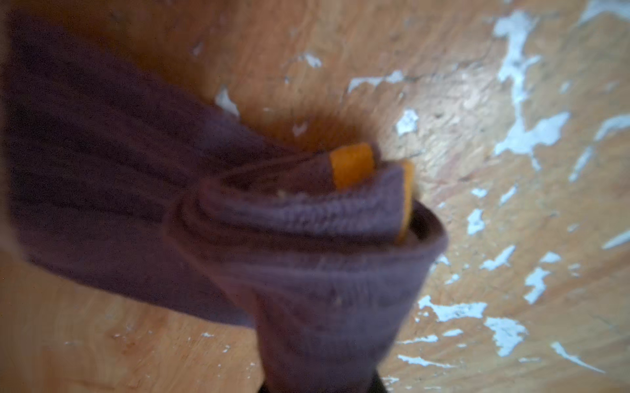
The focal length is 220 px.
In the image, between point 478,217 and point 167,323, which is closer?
point 478,217

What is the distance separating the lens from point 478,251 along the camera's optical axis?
7.8 cm

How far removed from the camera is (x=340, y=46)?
48mm

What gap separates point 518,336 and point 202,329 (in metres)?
0.155

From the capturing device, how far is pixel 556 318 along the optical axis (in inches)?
3.83

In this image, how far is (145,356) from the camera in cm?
13.0

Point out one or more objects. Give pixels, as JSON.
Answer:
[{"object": "purple sock", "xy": [307, 238]}]

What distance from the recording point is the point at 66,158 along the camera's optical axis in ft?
0.202

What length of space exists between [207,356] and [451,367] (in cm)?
14.0

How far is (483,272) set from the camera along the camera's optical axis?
84mm

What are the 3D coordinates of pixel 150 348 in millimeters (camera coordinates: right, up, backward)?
(-96, -84, -125)

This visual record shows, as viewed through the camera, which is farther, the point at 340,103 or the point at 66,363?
the point at 66,363

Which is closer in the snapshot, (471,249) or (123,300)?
(471,249)

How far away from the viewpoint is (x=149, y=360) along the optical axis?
13.2 centimetres

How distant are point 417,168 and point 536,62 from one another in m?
0.032

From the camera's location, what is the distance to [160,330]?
0.115 meters

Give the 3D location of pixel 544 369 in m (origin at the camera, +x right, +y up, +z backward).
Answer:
(0.125, -0.094, -0.122)

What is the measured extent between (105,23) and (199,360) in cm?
15.5
